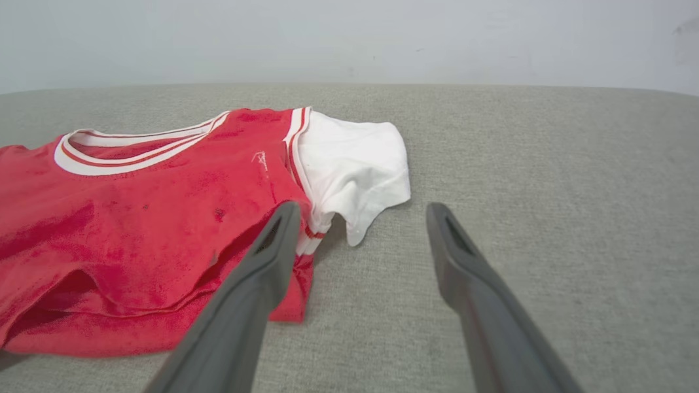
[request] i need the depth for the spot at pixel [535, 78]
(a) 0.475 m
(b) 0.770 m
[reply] (a) 0.475 m
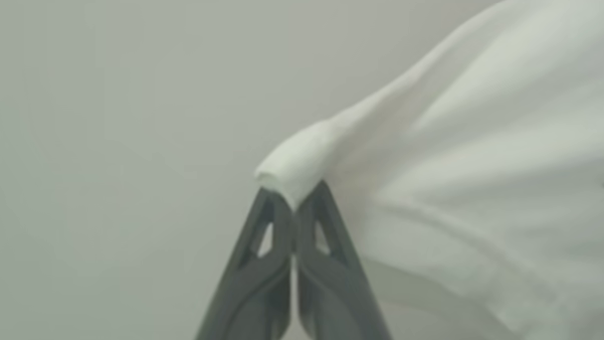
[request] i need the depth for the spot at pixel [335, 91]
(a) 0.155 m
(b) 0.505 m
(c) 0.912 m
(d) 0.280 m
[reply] (b) 0.505 m
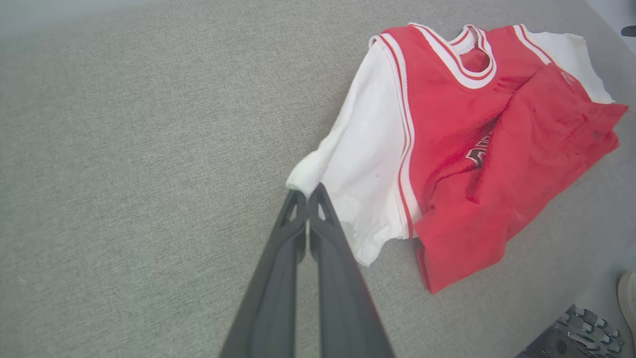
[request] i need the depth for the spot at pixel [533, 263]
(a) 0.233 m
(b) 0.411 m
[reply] (a) 0.233 m
